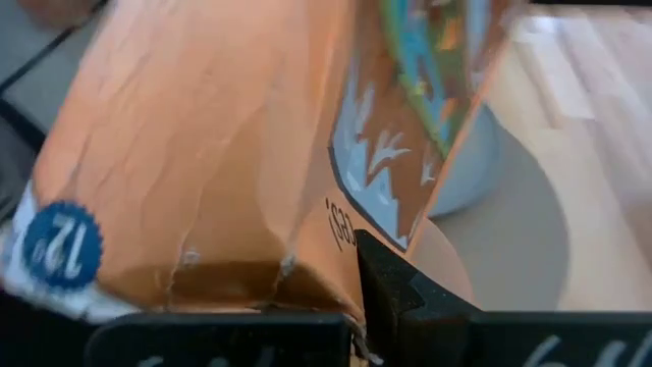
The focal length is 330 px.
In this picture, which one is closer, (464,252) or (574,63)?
(464,252)

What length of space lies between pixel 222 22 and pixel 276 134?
0.03 m

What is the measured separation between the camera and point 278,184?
7.0 centimetres

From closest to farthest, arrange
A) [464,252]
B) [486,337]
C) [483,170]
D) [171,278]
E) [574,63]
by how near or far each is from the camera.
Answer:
1. [486,337]
2. [171,278]
3. [464,252]
4. [483,170]
5. [574,63]

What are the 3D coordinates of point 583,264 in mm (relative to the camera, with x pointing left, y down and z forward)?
(-243, 73, 306)

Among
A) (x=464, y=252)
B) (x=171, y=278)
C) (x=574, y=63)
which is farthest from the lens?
(x=574, y=63)

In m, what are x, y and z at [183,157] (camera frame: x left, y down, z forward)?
(0.029, -0.006, 0.069)

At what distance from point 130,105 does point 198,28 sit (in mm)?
23

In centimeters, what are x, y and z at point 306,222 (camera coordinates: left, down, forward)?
(0.4, 0.8, 7.3)

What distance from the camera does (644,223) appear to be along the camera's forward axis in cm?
33.1

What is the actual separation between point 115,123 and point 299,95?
4.0cm

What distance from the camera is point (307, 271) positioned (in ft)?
0.22

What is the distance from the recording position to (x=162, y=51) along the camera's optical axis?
7.5 centimetres

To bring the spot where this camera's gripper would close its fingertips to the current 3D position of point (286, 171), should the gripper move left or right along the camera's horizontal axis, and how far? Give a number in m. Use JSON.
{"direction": "left", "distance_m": 0.018}

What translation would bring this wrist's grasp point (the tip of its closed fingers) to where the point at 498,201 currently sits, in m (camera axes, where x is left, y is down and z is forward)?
(-0.174, -0.002, 0.238)

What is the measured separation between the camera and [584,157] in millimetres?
384

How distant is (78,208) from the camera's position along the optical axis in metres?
0.07

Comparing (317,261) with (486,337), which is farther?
(317,261)

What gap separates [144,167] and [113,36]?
34 mm

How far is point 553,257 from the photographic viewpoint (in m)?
0.31

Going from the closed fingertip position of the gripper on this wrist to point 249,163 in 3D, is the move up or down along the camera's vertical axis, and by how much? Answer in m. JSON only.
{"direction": "up", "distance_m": 0.023}

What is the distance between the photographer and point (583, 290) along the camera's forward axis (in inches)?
11.51

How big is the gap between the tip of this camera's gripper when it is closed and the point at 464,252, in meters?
0.24

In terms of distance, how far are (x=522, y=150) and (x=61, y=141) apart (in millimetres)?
434

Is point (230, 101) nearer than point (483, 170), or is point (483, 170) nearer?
point (230, 101)

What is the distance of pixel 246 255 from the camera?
6.5 cm
